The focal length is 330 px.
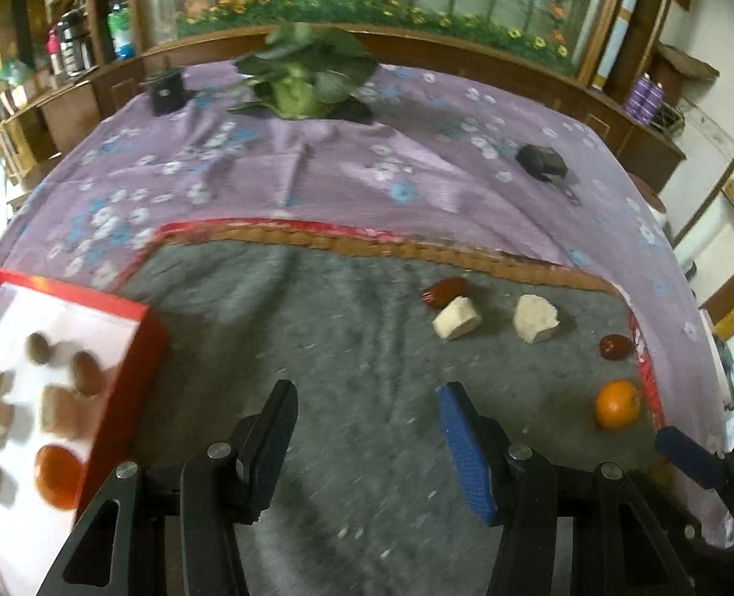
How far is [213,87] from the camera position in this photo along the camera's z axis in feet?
1.29

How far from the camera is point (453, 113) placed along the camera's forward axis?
0.38m

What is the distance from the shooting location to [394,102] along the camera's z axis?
14.98 inches

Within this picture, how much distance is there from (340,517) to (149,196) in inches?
11.61

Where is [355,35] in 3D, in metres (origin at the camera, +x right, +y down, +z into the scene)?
(-0.039, -0.921, 0.870)

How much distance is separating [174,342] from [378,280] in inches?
5.06

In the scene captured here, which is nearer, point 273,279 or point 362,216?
point 273,279

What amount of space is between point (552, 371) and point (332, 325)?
139mm

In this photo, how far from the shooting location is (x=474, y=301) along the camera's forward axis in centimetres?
19.9

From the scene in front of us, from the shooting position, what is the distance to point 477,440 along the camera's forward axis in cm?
8.0

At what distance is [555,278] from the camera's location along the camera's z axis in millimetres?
212

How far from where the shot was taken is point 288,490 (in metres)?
0.13

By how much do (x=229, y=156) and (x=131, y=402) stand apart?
0.798 ft

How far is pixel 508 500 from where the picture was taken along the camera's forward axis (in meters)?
0.06

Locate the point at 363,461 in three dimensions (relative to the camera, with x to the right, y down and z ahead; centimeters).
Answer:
(-0.2, 7.8, 14.3)

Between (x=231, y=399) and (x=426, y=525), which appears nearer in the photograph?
(x=426, y=525)

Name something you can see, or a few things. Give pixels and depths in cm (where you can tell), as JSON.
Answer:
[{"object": "grey mat", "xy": [351, 336], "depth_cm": 17.9}, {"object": "red-rimmed white tray", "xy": [122, 305], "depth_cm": 14.4}, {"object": "orange", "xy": [56, 474]}]

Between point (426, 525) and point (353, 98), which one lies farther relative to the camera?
point (353, 98)
